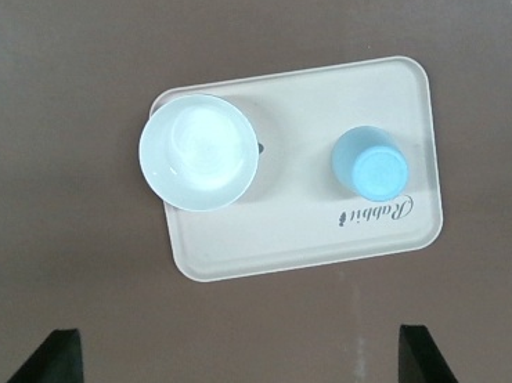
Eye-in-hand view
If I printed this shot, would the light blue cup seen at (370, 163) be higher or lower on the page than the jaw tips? higher
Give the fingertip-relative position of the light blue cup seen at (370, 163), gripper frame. right 9.9 centimetres, up 0.4 centimetres and forward 35.2 centimetres
